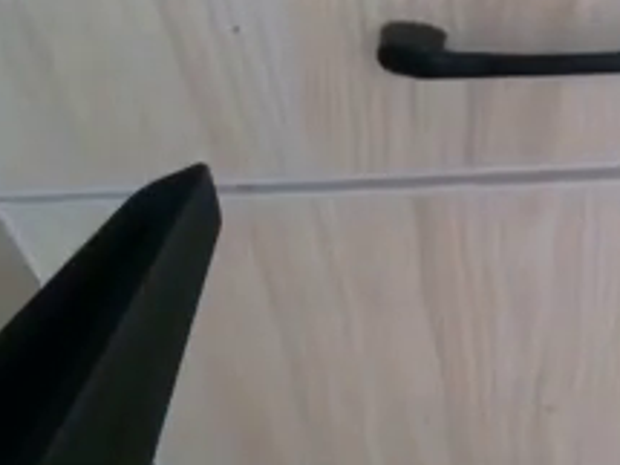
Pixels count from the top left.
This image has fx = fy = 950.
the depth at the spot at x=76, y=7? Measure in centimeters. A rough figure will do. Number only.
31

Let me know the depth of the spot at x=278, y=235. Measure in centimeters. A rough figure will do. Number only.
39

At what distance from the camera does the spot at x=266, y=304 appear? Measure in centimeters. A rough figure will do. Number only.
43

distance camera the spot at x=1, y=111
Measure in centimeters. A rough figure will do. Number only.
35

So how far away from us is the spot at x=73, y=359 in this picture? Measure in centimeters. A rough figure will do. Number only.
9

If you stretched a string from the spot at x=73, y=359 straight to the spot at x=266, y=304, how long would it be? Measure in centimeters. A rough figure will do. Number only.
34

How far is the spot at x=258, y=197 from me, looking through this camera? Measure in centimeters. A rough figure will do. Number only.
38

